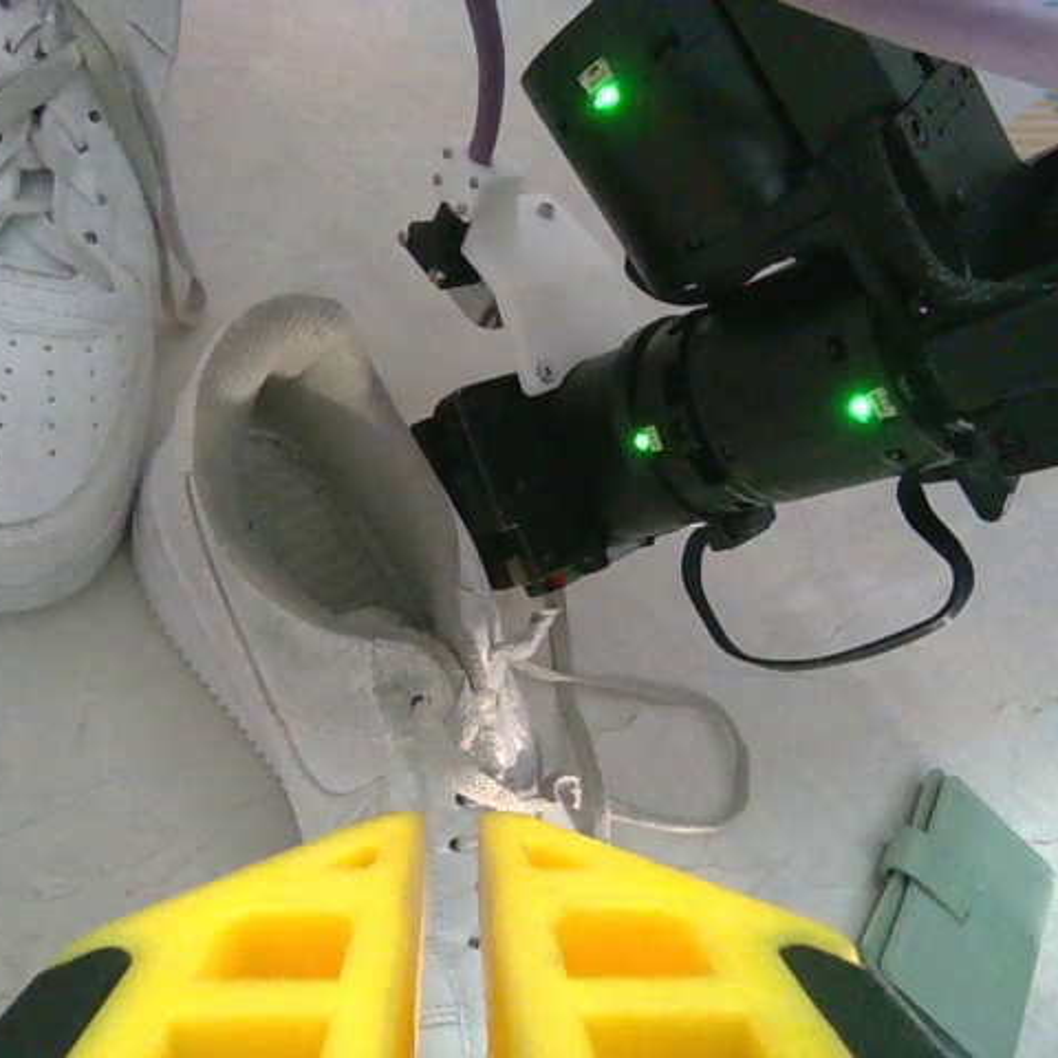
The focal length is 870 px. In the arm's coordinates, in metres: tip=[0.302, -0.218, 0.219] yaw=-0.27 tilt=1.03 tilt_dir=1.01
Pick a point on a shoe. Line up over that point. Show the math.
Shoe: pixel (360, 640)
Spot straight below the gripper: (159, 954)
Gap right in the image ≈ 0.023 m
Gap up in the image ≈ 0.064 m
Image right, in the arm's axes = (cos(yaw), sin(yaw)) = (cos(-0.27), sin(-0.27)) = (0.964, -0.267)
Image up, in the arm's axes = (-sin(yaw), cos(yaw)) = (0.267, 0.964)
Move = gap right × image right + gap up × image up = 0.023 × (0.964, -0.267) + 0.064 × (0.267, 0.964) = (0.039, 0.056) m
New position = tip + move = (0.302, -0.218) + (0.039, 0.056) = (0.341, -0.162) m
Length of the move = √(0.039² + 0.056²) = 0.068 m
Already lined up (within 0.02 m)? 0.068 ≥ 0.02, so no
